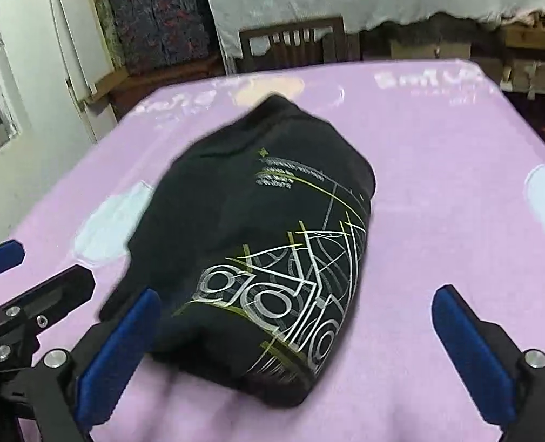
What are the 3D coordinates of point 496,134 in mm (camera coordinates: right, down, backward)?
(345, -129, -417)

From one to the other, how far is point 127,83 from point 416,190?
5.321ft

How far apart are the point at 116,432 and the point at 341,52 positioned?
1.165m

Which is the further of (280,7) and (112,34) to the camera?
(112,34)

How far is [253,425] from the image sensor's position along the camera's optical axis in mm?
204

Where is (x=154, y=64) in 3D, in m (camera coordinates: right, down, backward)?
(-0.632, -0.801, -1.517)

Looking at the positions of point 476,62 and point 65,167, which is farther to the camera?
point 65,167

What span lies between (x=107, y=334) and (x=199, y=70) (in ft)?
4.845

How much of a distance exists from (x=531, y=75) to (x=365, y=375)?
57.47 inches

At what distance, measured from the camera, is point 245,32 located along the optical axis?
978mm

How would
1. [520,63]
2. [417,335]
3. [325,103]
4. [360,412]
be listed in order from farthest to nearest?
[520,63], [325,103], [417,335], [360,412]

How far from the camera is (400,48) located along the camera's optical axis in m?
1.168

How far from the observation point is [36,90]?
3.622 feet

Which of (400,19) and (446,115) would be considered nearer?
(446,115)

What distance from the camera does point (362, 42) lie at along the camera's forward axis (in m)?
1.249

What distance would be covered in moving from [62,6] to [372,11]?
1.374 meters

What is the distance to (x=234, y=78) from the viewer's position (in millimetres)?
798

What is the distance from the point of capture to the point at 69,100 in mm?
1290

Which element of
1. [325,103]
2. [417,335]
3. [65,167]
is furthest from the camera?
[65,167]

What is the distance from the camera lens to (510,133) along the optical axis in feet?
1.349

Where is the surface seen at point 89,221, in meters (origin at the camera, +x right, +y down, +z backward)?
(-0.275, 0.005, -0.447)

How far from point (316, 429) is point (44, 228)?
50.8cm

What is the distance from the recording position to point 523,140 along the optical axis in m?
0.391
